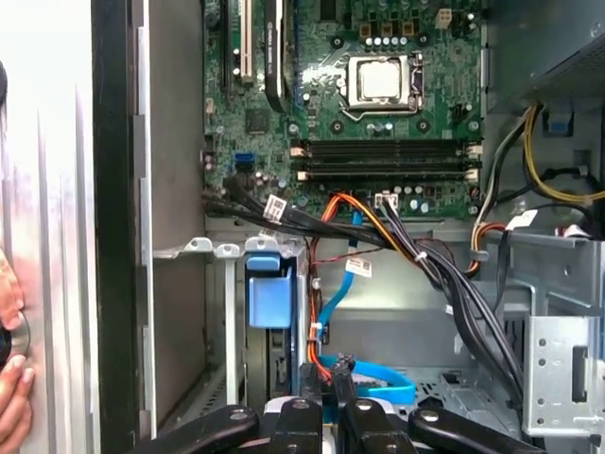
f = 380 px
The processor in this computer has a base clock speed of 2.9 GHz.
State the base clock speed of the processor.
2.9 GHz

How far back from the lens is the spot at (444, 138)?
Along the camera's viewing axis, the spot at (444, 138) is 32.1 centimeters out.

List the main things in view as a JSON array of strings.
["circuit board", "processor", "memory slots", "cables", "metal computer case", "robot gripper", "fingers"]

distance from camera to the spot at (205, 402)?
The spot at (205, 402) is at a depth of 26.8 centimeters.

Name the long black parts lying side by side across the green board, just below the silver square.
memory (RAM) slots

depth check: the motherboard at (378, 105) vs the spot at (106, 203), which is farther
Between the motherboard at (378, 105) and the spot at (106, 203), the object deeper in the scene is the motherboard at (378, 105).

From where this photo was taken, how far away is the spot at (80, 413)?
Looking through the camera, the spot at (80, 413) is about 37.7 centimeters away.

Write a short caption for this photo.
Gripper reaching into an open desktop computer

